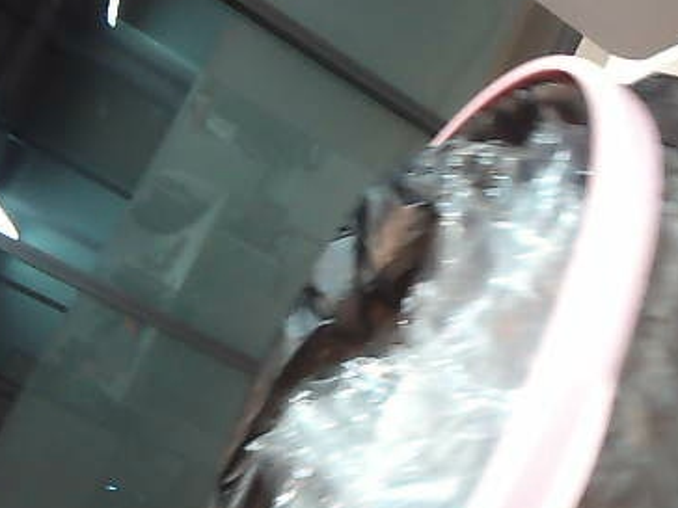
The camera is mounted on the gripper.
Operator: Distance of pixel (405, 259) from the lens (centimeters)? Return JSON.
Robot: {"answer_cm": 34.2}
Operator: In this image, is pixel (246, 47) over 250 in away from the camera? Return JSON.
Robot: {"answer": false}
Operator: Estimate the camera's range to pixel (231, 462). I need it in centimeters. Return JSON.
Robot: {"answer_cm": 34.6}
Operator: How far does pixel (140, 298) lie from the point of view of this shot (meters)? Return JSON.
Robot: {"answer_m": 2.863}
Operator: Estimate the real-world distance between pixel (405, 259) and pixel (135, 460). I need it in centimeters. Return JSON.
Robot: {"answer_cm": 262.5}
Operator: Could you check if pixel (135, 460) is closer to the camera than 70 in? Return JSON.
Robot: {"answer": false}
